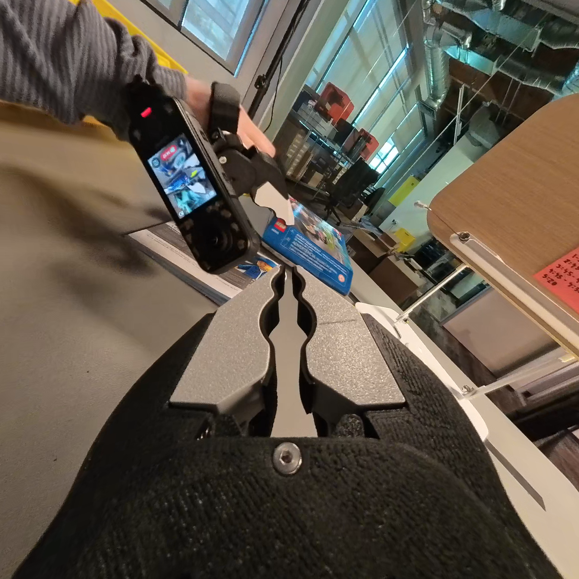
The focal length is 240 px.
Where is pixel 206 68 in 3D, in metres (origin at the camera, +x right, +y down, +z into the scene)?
(-0.886, -2.371, 2.600)

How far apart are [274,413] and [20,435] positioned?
0.125m

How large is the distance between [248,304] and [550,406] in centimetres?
304.2

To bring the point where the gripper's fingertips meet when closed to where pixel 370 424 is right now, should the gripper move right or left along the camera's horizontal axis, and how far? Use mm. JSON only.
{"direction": "right", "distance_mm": 20}

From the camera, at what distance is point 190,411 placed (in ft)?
0.208

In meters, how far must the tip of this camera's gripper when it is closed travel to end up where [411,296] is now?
3.110

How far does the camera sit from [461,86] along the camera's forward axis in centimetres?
427.1

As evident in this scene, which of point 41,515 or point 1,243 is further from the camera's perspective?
point 1,243

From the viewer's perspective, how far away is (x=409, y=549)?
0.039 meters

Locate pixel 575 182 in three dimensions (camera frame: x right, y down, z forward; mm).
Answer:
(330, -123, 280)

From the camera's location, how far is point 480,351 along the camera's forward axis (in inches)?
132.74

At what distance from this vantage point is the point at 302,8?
67.8cm

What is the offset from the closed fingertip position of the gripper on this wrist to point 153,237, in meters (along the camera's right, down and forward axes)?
(-0.121, -0.033, 0.064)

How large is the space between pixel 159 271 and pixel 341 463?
7.73 inches

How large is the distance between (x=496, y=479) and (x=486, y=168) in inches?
15.95

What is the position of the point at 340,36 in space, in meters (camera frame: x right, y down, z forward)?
(0.712, -3.503, 3.365)

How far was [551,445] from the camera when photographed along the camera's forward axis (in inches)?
76.61

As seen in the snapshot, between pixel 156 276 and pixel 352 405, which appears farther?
pixel 156 276

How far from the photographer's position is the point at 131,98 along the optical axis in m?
0.152

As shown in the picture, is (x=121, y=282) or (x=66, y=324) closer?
(x=66, y=324)

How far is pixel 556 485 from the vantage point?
364 millimetres

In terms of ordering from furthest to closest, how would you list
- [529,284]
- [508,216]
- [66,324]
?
[508,216], [529,284], [66,324]

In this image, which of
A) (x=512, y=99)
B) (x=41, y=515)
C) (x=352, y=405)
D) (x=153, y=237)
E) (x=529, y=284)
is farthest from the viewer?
(x=512, y=99)

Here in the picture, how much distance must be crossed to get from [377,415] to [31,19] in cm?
26.9

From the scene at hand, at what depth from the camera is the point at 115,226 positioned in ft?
0.670

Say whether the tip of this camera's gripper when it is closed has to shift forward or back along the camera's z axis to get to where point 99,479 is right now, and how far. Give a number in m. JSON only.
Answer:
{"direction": "back", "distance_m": 0.103}

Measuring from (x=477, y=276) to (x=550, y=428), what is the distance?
3514 millimetres
